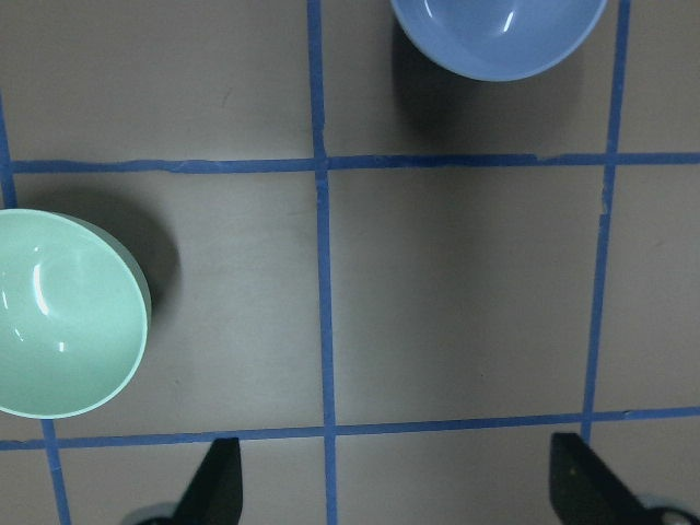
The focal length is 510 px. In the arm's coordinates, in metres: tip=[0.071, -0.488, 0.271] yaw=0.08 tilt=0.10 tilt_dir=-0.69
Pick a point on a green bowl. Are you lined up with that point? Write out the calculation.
Green bowl: pixel (73, 289)
Going straight down, the gripper lands at: (347, 275)
Error right in the picture ≈ -0.218 m
Error up in the picture ≈ 0.000 m
Picture right, in the arm's axes = (cos(yaw), sin(yaw)) = (cos(0.08), sin(0.08)) = (0.997, 0.080)
Picture up, in the arm's axes = (-sin(yaw), cos(yaw)) = (-0.080, 0.997)
Move = error right * picture right + error up * picture up = -0.218 * (0.997, 0.080) + 0.000 * (-0.080, 0.997) = (-0.217, -0.017) m
New position = tip + move = (0.071, -0.488) + (-0.217, -0.017) = (-0.146, -0.505) m
Distance to move = sqrt((-0.217)^2 + (-0.017)^2) = 0.218 m
Lined up (within 0.02 m)? 0.218 >= 0.02, so no
